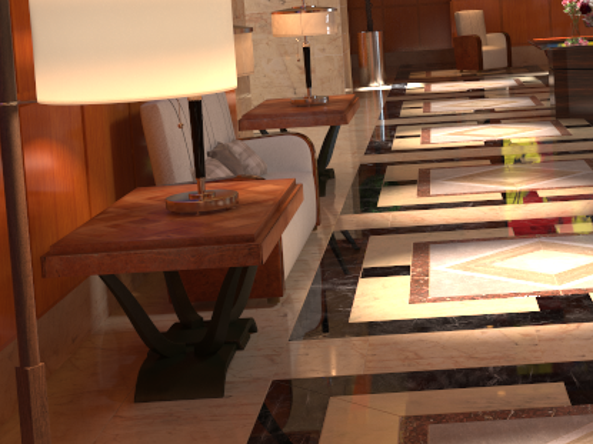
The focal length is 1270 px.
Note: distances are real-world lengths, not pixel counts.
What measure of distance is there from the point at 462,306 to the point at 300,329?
706 mm

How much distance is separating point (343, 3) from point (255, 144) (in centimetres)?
947

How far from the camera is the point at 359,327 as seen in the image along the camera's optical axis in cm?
529

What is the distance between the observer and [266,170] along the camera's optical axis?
279 inches

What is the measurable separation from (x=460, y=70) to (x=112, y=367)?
1518cm

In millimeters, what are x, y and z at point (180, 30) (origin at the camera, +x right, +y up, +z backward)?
(-167, 276, -1841)

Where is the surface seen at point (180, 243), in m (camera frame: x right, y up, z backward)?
(-0.38, -0.07, -4.27)

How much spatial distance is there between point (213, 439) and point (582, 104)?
8.68m

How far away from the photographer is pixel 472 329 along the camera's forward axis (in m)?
5.11

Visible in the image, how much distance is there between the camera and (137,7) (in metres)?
1.81

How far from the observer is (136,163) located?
628cm

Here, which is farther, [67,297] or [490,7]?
[490,7]

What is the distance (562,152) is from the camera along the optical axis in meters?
9.94

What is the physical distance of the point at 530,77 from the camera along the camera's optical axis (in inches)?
696

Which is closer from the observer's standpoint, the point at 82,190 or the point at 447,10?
the point at 82,190

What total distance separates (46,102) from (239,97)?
793cm

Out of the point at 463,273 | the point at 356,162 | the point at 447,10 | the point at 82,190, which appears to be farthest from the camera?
the point at 447,10

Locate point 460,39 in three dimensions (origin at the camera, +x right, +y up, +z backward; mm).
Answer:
(2539, 2830, -19428)

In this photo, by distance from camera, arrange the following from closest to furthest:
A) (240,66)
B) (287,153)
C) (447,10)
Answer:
(240,66) < (287,153) < (447,10)

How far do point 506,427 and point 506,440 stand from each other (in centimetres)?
11

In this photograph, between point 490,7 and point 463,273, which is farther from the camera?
point 490,7

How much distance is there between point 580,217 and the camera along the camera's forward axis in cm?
720

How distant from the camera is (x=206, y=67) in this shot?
1878 millimetres
